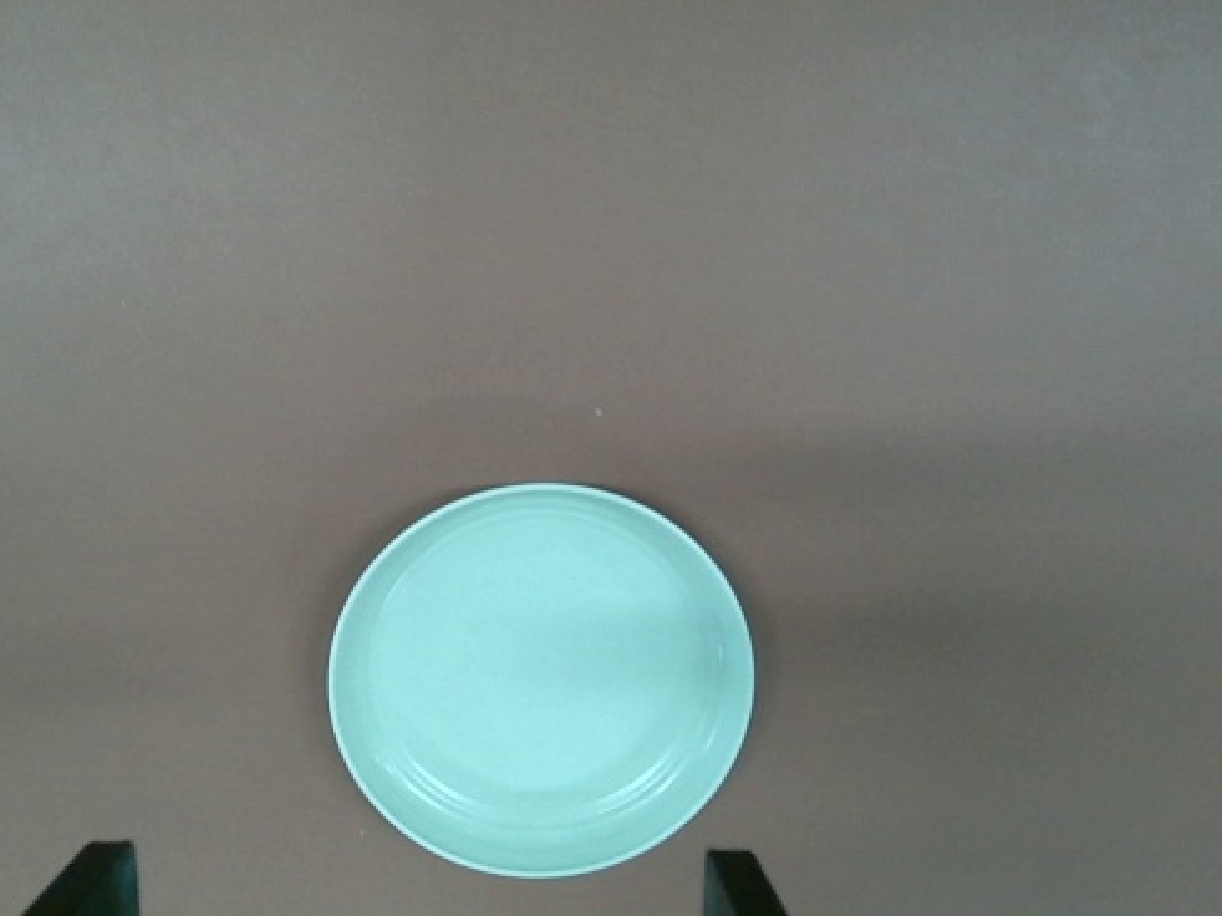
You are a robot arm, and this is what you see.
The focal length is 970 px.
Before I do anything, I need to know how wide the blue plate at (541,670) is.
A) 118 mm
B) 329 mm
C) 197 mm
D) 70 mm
C
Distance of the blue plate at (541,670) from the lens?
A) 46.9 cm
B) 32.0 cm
A
